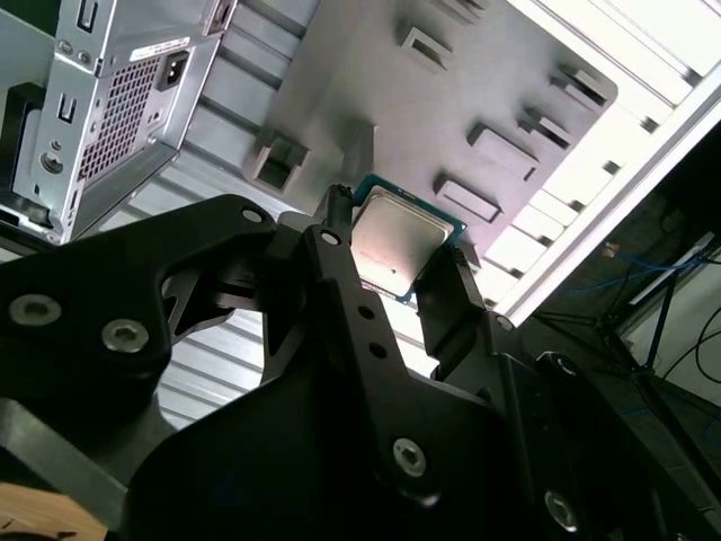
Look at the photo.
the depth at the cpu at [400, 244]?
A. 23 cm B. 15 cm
B
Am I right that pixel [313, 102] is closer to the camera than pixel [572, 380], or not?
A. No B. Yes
A
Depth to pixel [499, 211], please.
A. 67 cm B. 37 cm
B
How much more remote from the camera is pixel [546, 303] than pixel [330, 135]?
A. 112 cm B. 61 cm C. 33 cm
A
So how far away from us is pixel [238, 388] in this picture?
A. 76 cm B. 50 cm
B
